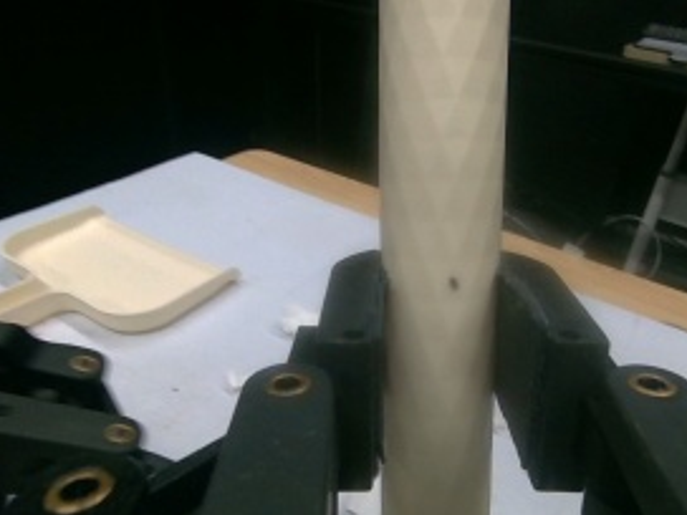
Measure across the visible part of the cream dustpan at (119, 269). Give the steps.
Actual size: about 16.3 cm
Opposite edges: (12, 262), (236, 278)
Size in pixels = sqrt((236 - 12)^2 + (278 - 262)^2) = 225 px
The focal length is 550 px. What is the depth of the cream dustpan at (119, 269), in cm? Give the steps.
Distance from the camera = focal length * actual size / size in pixels = 550 * 16.3 / 225 = 39.8 cm
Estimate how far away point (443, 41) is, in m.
0.086
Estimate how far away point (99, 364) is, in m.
0.120
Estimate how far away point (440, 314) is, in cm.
9.3
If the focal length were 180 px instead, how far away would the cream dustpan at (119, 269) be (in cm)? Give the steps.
Distance from the camera = focal length * actual size / size in pixels = 180 * 16.3 / 225 = 13.0 cm
